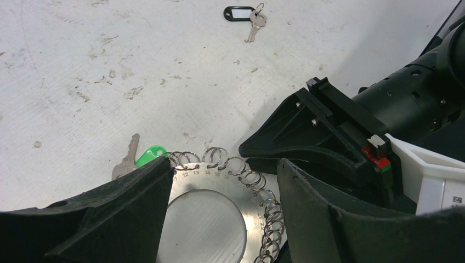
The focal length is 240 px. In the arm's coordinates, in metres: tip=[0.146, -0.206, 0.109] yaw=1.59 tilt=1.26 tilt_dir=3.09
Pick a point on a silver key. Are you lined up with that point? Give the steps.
Silver key: pixel (257, 17)
Where the gripper would land if it went straight down: (205, 184)
Offset right in the image ≈ 0.060 m
Offset up in the image ≈ 0.232 m
Image right, in the arm's axes = (cos(yaw), sin(yaw)) = (cos(1.59), sin(1.59)) = (-0.019, 1.000)
Image up, in the arm's axes = (-sin(yaw), cos(yaw)) = (-1.000, -0.019)
Move = offset right × image right + offset up × image up = 0.060 × (-0.019, 1.000) + 0.232 × (-1.000, -0.019) = (-0.233, 0.056) m
New position = tip + move = (0.146, -0.206) + (-0.233, 0.056) = (-0.087, -0.150) m
Distance to move = √((-0.233)² + 0.056²) = 0.240 m
Lined up (within 0.02 m)? 0.240 ≥ 0.02, so no
